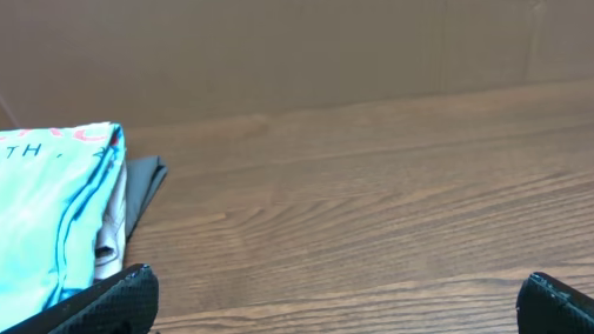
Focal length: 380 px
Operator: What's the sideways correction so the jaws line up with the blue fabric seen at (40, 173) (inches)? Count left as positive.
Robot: +10.3
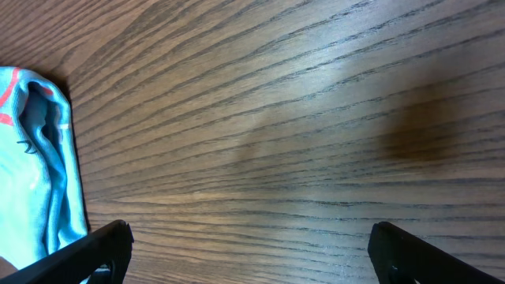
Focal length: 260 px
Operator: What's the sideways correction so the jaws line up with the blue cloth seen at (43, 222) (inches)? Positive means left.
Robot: +6.9
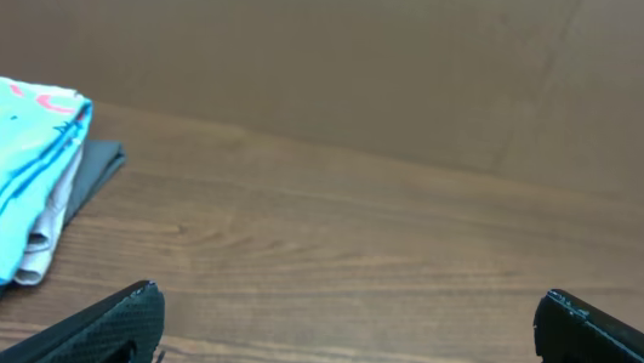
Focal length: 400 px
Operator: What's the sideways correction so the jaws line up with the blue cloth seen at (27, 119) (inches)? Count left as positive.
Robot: +10.6
